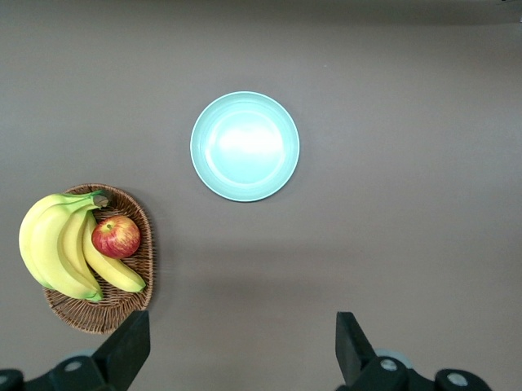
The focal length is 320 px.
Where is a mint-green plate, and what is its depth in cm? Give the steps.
Location: (245, 138)
Opposite edges: (206, 184), (283, 107)
Span in the image = √((283 - 206)² + (184 - 107)²) = 109 px
Real span ≈ 19.8 cm
Depth = focal length × real span / span in the image = 320 × 19.8 / 109 = 58.1 cm
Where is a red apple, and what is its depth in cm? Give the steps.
Location: (117, 238)
Opposite edges: (93, 243), (138, 232)
Span in the image = √((138 - 93)² + (243 - 232)²) = 46 px
Real span ≈ 7.6 cm
Depth = focal length × real span / span in the image = 320 × 7.6 / 46 = 52.9 cm
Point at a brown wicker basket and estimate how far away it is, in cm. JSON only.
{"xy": [102, 317], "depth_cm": 59.7}
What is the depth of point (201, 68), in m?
0.58
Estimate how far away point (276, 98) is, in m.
0.59
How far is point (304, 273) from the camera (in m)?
0.61
